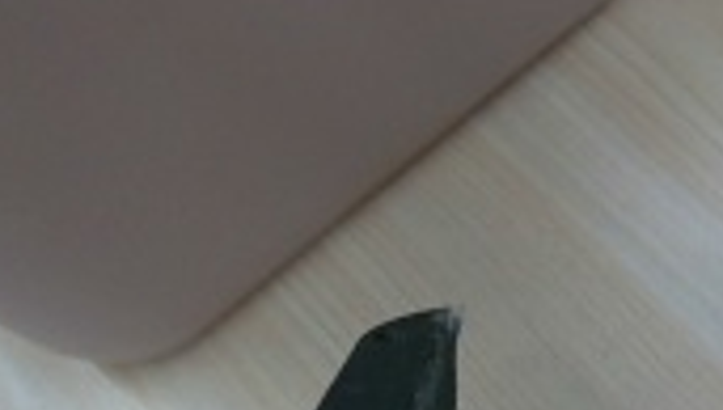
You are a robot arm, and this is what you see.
- What's the range from the camera to the point at <632, 323> (metres)? Leave out the unit.
= 0.161
- How far does the camera sit from the point at <183, 196> (metres)? Leave out the unit.
= 0.151
- What's the camera depth reading for the point at <260, 327> (metres)? Leave out the unit.
= 0.180
- the point at <27, 27> or the point at <226, 128> nearer to camera
= point at <27, 27>
